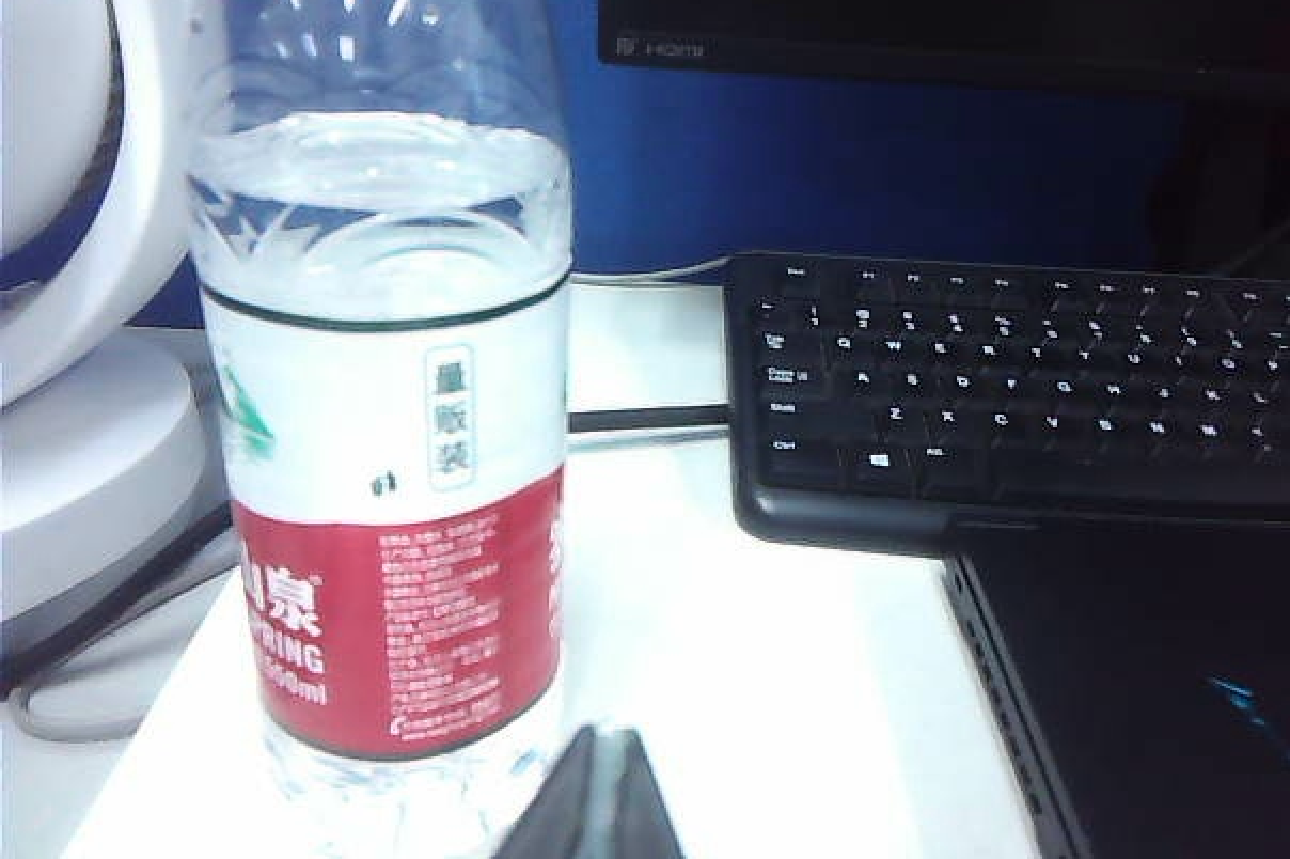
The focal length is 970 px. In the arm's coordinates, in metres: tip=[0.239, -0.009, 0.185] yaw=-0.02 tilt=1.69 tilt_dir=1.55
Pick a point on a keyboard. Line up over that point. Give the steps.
Keyboard: at (1047, 389)
Where the gripper would land: below the picture
Error right in the picture ≈ 0.139 m
Error up in the picture ≈ 0.257 m
Picture right, in the arm's axes = (cos(yaw), sin(yaw)) = (cos(-0.02), sin(-0.02)) = (1.000, -0.020)
Picture up, in the arm's axes = (-sin(yaw), cos(yaw)) = (0.020, 1.000)
Move = error right × picture right + error up × picture up = 0.139 × (1.000, -0.020) + 0.257 × (0.020, 1.000) = (0.144, 0.254) m
New position = tip + move = (0.239, -0.009) + (0.144, 0.254) = (0.383, 0.245) m
Length of the move = √(0.144² + 0.254²) = 0.292 m
Lined up to begin with (within 0.02 m)? 0.292 ≥ 0.02, so no
